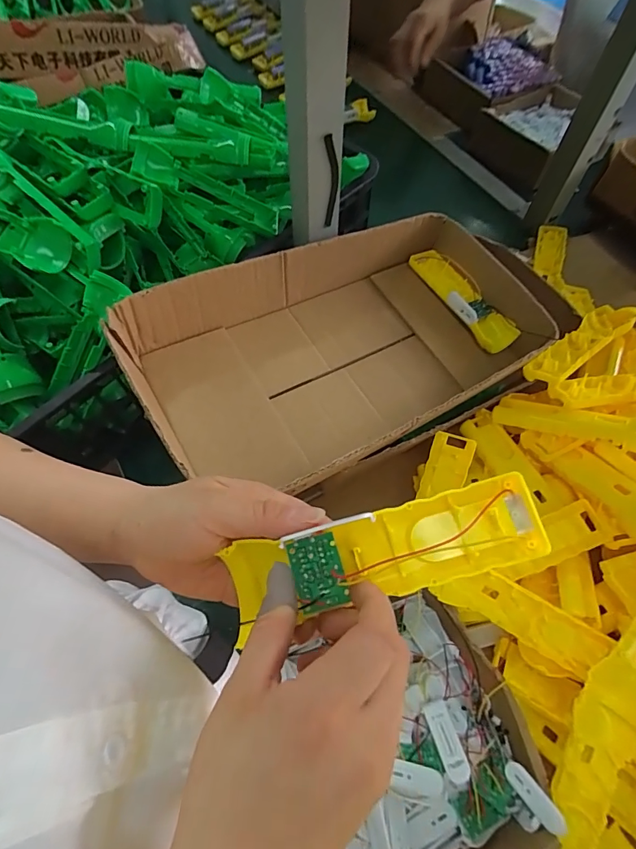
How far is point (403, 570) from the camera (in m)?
0.216
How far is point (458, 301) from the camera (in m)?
0.532
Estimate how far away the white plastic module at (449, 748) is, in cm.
37.0
